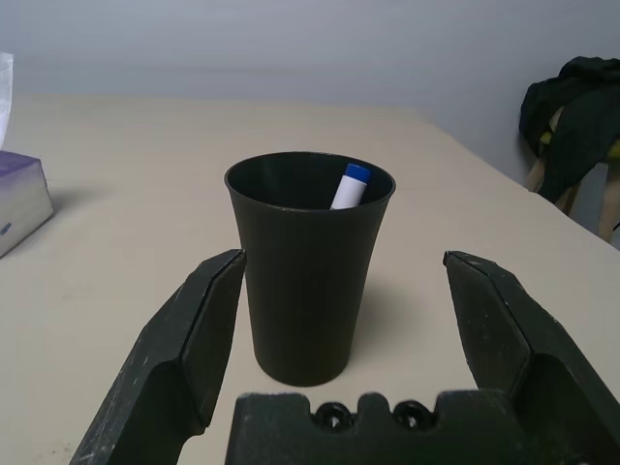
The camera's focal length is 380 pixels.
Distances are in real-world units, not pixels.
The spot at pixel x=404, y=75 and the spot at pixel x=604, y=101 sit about 616 mm from each other.
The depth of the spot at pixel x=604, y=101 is 1185 mm.
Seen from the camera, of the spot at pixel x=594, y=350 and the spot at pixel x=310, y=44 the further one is the spot at pixel x=310, y=44.
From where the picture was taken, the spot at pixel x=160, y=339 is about 81 mm away.
